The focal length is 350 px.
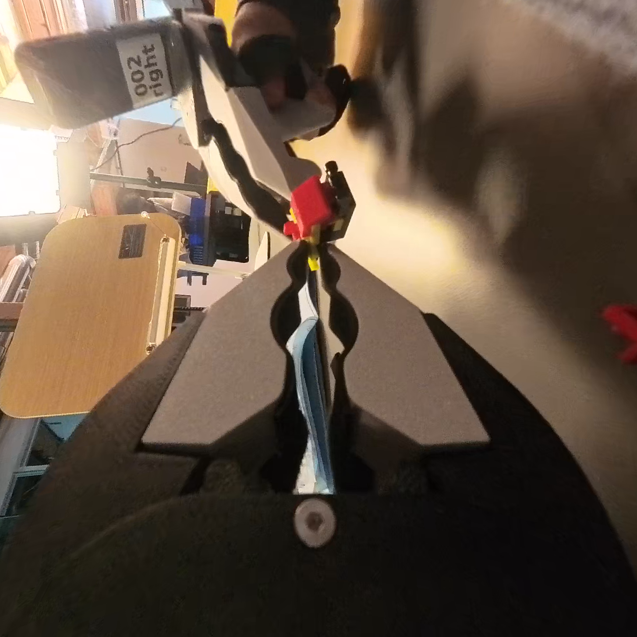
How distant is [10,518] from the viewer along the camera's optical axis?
10.127 ft

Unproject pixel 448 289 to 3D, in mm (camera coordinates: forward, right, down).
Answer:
(140, 52, -12)

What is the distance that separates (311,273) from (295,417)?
125 millimetres

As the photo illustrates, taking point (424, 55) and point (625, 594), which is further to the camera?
point (424, 55)

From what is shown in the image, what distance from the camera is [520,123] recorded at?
0.346ft

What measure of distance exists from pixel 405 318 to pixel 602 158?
6.2cm

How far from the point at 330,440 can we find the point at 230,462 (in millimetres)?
210

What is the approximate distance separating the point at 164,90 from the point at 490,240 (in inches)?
9.29

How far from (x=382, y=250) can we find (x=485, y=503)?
15.0 centimetres

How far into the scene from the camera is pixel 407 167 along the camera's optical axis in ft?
0.553

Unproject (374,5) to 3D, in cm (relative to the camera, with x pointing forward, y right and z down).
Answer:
(20.6, 3.6, -20.2)

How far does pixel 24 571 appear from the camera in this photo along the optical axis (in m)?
0.053

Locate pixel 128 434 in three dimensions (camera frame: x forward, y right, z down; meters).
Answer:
(0.068, -0.035, 0.021)

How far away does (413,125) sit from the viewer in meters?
0.165

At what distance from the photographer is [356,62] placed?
0.774 feet

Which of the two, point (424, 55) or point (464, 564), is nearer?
point (464, 564)

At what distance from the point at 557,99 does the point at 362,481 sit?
0.199 metres

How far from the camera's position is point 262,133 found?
0.155m

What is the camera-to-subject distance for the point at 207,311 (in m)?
0.098

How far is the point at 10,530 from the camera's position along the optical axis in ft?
10.634
